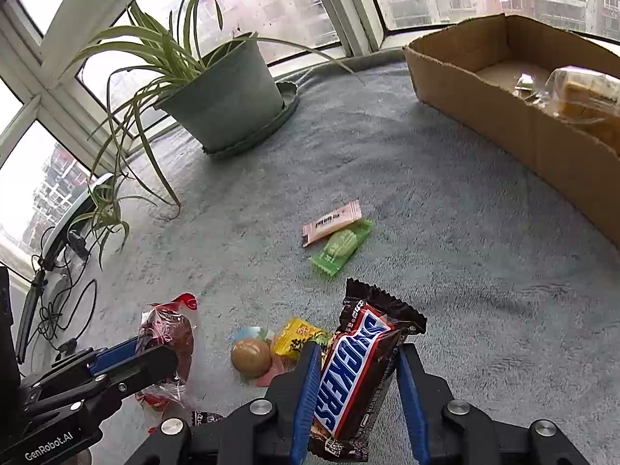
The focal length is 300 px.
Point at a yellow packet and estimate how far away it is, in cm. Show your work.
Position in the image: (299, 331)
Opposite edges: (293, 359), (310, 324)
Apparent size = sqrt((310 - 293)^2 + (359 - 324)^2) = 39 px
Actual size ≈ 2.4 cm
Distance = focal length * actual size / apparent size = 300 * 2.4 / 39 = 18.5 cm
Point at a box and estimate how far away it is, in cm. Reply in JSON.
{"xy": [491, 46], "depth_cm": 23.1}
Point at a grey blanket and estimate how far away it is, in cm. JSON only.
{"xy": [544, 324], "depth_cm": 13.8}
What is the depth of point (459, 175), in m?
0.20
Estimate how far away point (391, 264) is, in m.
0.19
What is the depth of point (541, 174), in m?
0.17
